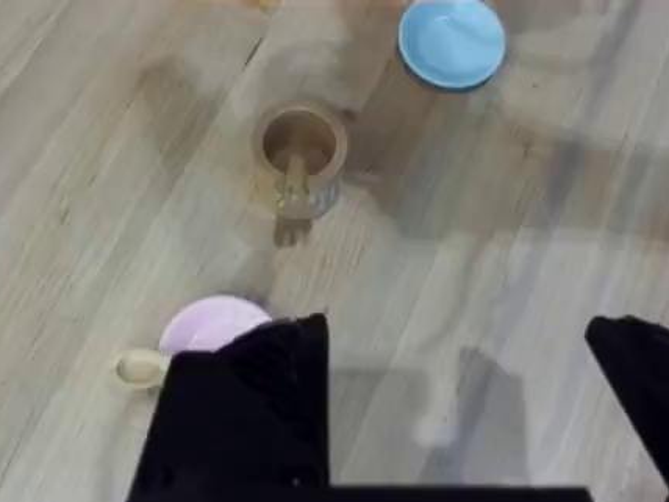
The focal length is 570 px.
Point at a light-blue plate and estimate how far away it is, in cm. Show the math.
Pixel: (450, 32)
Endpoints: (399, 44), (505, 44)
Span in the image = 505 - 399 = 106 px
Actual span ~ 7.8 cm
Depth = focal length * actual span / span in the image = 570 * 7.8 / 106 = 41.9 cm
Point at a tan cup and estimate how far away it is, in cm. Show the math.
Pixel: (300, 135)
Endpoints: (300, 102), (300, 219)
Span in the image = 219 - 102 = 117 px
Actual span ~ 7.5 cm
Depth = focal length * actual span / span in the image = 570 * 7.5 / 117 = 36.5 cm
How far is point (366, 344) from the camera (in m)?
0.372
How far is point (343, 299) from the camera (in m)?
0.378
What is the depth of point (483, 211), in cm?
39.8
